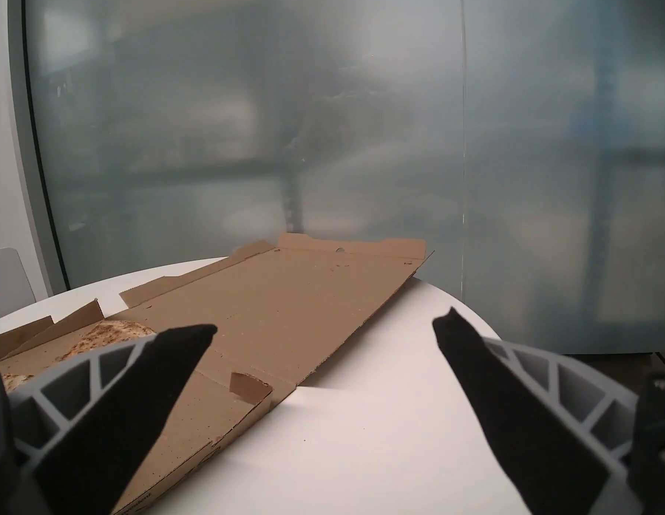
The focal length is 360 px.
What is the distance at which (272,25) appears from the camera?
0.79 meters

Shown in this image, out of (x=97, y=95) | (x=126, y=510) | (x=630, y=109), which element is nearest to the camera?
(x=126, y=510)

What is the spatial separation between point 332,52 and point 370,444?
2.601 feet

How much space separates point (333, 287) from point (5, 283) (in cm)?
104.3

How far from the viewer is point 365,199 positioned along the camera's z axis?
0.88m

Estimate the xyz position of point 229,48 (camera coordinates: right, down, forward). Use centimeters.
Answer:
(-25.7, -52.4, 83.6)

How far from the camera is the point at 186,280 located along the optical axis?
2.407 feet

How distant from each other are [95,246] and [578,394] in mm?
1385

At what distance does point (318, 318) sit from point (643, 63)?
85.5 cm

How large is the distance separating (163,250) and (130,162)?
0.939 ft

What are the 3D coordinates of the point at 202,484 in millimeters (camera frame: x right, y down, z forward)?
(-108, 193, 286)

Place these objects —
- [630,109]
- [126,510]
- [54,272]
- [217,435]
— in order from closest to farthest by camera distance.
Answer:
[126,510]
[217,435]
[630,109]
[54,272]

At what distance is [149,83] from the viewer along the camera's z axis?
3.005ft

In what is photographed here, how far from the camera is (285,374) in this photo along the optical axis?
42.3cm

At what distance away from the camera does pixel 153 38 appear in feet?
2.85

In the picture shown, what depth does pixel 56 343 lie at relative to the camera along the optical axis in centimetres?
52.0

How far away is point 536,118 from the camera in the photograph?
0.73m

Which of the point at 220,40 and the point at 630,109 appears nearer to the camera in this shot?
the point at 630,109

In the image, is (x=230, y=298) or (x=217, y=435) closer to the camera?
(x=217, y=435)

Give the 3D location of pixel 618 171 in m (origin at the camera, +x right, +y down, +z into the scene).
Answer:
(0.634, -0.183, 0.718)

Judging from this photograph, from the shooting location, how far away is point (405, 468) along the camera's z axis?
29.5cm

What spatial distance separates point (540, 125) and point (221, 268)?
0.77 metres

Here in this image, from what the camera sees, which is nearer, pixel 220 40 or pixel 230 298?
pixel 230 298
